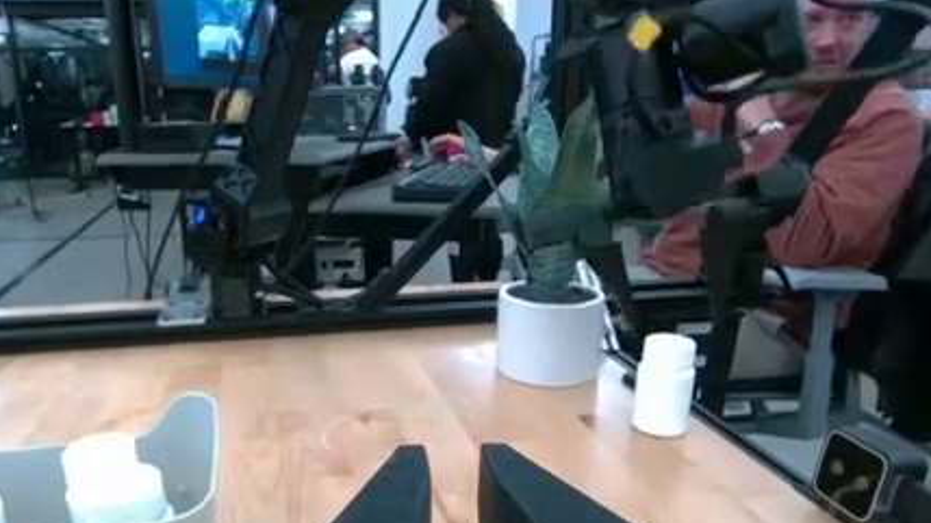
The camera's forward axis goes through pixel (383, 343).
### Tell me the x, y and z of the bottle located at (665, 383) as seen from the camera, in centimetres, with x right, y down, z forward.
[20.9, 2.9, 52.0]

